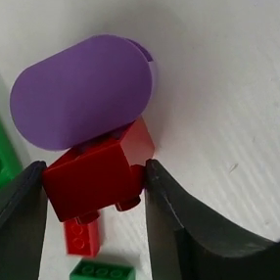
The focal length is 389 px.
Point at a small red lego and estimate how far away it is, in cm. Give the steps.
Position in the image: (84, 237)
Edge pixels: (66, 238), (99, 238)
Apparent size = 99 - 66 = 33 px
Actual size: about 1.8 cm
Distance = focal length * actual size / apparent size = 389 * 1.8 / 33 = 21.2 cm
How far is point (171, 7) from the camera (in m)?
0.176
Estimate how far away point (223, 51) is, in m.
0.172
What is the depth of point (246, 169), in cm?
17.8
